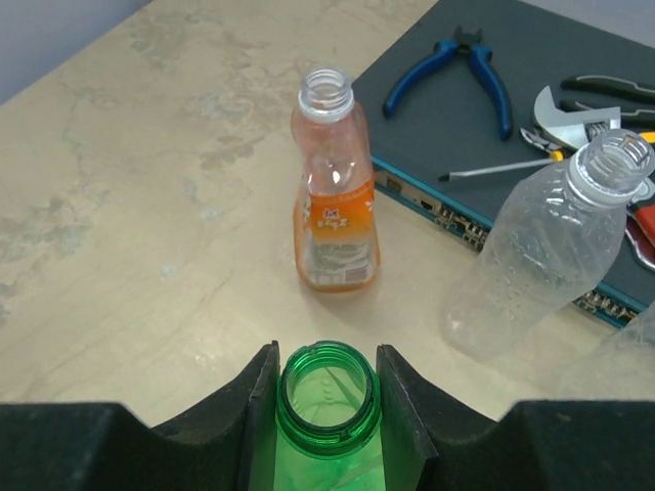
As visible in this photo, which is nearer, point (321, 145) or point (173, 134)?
point (321, 145)

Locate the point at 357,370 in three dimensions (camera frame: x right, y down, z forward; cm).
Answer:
(0.9, 3.6, 12.7)

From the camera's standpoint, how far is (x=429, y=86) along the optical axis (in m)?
0.442

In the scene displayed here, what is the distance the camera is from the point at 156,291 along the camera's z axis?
15.80 inches

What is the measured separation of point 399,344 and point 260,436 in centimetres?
28.7

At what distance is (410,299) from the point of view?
379 mm

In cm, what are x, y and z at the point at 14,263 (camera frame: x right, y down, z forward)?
(-29.9, 1.7, 42.7)

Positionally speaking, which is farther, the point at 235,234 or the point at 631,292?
the point at 235,234

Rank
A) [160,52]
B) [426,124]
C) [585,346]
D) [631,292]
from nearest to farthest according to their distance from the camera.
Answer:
[631,292]
[585,346]
[426,124]
[160,52]

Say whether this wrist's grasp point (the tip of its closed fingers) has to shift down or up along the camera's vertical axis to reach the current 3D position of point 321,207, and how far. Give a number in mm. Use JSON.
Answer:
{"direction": "up", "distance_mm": 60}

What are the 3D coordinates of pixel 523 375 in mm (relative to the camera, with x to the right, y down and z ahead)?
(153, 102, 340)

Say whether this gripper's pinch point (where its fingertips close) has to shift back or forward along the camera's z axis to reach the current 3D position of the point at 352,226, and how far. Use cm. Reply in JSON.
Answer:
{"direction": "forward", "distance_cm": 12.7}

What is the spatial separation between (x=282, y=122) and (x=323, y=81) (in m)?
0.255

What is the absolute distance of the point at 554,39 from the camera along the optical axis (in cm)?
46.0

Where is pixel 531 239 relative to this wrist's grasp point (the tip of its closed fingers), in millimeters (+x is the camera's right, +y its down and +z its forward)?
(104, -40, 79)

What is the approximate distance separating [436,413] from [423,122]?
0.376 metres

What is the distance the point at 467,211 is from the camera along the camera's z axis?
368 millimetres

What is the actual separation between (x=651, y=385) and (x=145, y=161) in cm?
47.2

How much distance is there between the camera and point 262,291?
0.393 metres

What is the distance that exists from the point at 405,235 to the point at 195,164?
0.764 ft

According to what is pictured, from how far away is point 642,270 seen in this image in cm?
33.0

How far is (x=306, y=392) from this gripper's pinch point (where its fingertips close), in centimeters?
2.0

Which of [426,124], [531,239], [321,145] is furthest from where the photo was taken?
[426,124]

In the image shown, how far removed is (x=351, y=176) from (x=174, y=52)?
0.419m

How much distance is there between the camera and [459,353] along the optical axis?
35.3 centimetres

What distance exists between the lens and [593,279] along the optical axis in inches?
8.76
